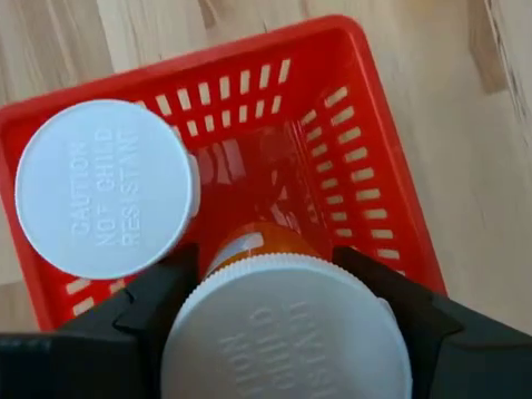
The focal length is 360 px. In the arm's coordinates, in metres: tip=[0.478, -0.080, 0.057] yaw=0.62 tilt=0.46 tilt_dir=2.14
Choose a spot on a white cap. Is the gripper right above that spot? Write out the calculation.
White cap: pixel (281, 332)
Where the gripper would land: (271, 264)
Error right in the picture ≈ -0.004 m
Error up in the picture ≈ -0.009 m
Picture right, in the arm's axes = (cos(yaw), sin(yaw)) = (cos(0.62), sin(0.62)) = (0.814, 0.581)
Picture up, in the arm's axes = (-sin(yaw), cos(yaw)) = (-0.581, 0.814)
Move = error right · picture right + error up · picture up = -0.004 · (0.814, 0.581) + (-0.009) · (-0.581, 0.814) = (0.002, -0.010) m
Target = tip + move = (0.478, -0.080) + (0.002, -0.010) = (0.480, -0.090) m
Length of the move = √(0.002² + (-0.010)²) = 0.010 m
Lined up (within 0.02 m)? 0.010 < 0.02, so yes
